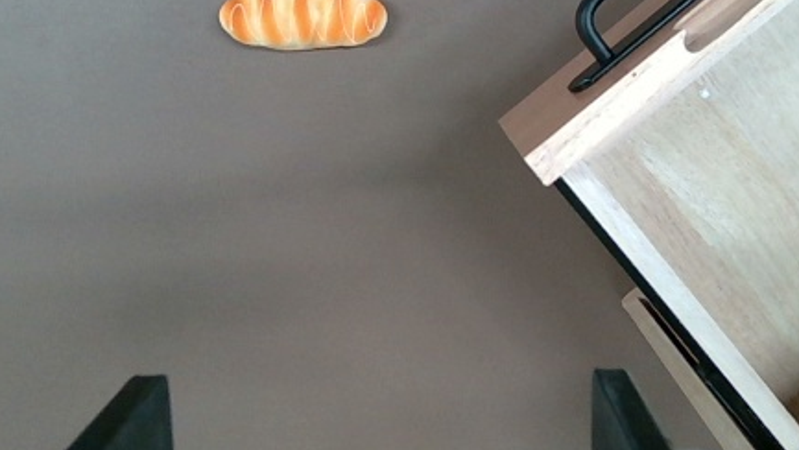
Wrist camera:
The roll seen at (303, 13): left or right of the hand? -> left
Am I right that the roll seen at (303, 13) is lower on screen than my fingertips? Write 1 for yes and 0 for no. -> 0
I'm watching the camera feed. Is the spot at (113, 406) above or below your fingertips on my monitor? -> below
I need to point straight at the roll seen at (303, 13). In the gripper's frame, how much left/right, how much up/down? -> left by 0.086 m, then up by 0.069 m
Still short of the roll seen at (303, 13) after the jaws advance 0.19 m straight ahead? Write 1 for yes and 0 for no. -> 1
